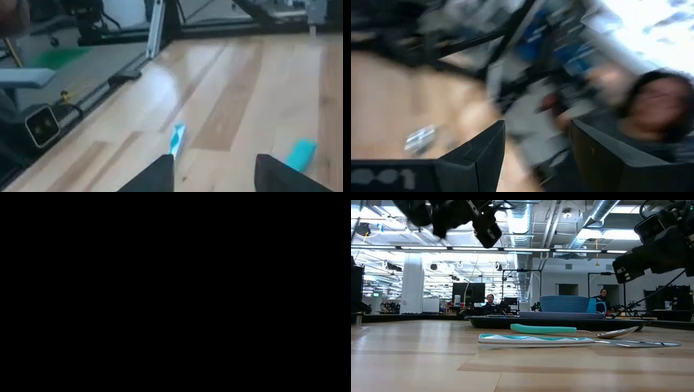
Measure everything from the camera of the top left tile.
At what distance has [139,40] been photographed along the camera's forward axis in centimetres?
79.1

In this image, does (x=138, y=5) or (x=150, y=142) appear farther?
(x=138, y=5)

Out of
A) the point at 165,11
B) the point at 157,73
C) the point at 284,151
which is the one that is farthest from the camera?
the point at 165,11

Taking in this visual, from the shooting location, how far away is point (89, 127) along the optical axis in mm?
443

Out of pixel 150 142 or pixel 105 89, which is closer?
pixel 150 142

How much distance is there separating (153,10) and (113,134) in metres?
0.392

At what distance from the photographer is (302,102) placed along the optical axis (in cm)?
39.8

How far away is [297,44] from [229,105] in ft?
0.838

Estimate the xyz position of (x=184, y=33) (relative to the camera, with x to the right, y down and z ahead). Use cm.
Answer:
(3.1, -14.7, 74.7)

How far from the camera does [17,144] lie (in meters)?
0.388

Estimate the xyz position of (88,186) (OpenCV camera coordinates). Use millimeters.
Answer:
(-87, 95, 326)

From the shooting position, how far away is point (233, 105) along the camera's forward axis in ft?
1.391

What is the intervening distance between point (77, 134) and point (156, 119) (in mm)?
110

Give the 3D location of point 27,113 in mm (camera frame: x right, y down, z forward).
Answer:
(-175, 22, 388)

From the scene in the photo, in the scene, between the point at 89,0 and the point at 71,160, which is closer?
the point at 71,160

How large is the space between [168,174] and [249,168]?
0.769 ft

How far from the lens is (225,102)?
17.08 inches

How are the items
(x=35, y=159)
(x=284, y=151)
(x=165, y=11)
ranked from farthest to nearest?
(x=165, y=11) → (x=35, y=159) → (x=284, y=151)

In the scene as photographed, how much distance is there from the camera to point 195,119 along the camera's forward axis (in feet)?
1.339

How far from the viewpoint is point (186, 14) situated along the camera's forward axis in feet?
2.534

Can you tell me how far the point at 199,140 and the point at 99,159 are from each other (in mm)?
119

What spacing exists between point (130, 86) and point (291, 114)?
283 mm

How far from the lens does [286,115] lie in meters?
0.376
